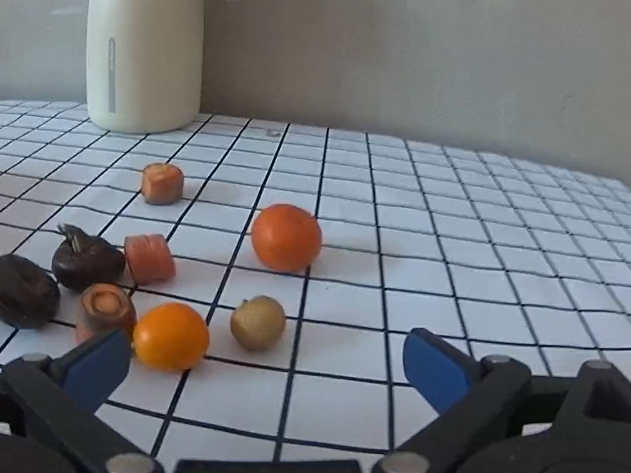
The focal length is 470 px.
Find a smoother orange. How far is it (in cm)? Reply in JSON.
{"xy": [285, 234], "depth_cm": 27.1}
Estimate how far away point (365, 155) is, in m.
0.489
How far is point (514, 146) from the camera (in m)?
0.552
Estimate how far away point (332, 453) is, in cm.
17.3
